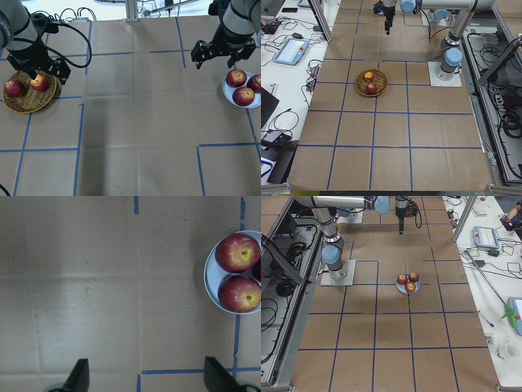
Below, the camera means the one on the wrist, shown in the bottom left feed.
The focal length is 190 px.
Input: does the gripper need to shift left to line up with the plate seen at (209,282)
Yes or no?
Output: no
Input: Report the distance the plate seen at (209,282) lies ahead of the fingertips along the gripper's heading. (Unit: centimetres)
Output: 28.1 centimetres
